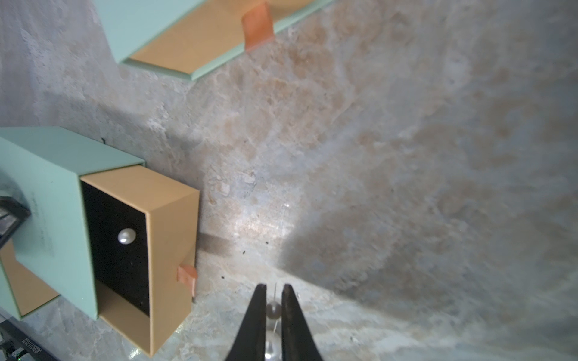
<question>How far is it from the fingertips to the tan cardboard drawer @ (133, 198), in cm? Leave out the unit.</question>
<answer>7.8</answer>
